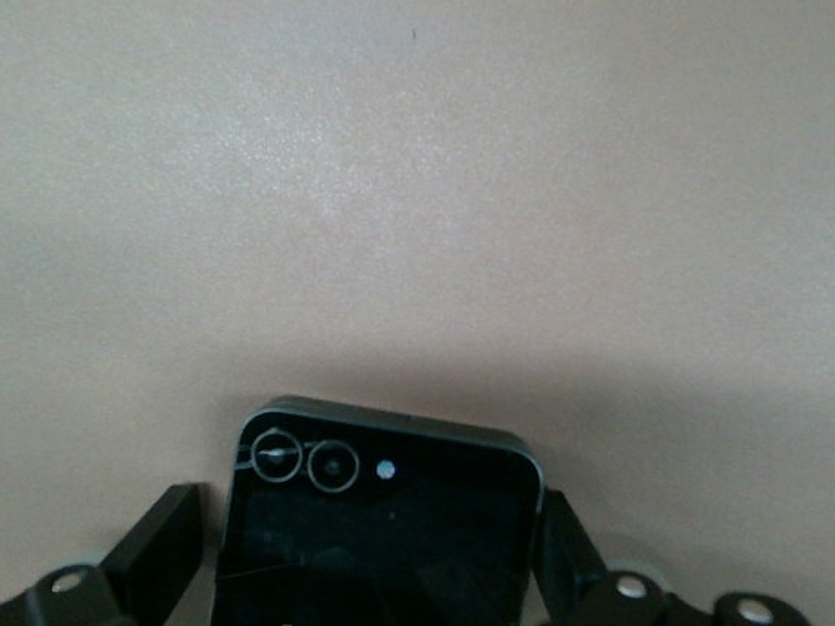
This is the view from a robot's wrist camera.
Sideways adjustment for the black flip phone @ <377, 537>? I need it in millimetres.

right: 3

